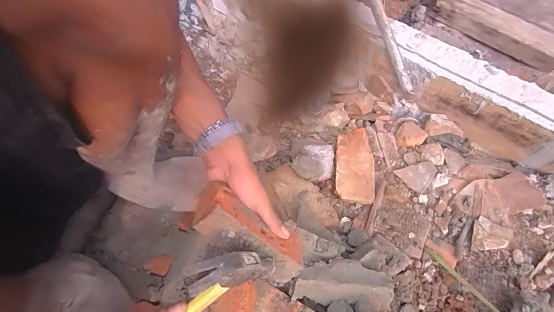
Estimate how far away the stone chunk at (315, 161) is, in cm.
70.0
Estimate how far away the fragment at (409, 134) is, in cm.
78.7
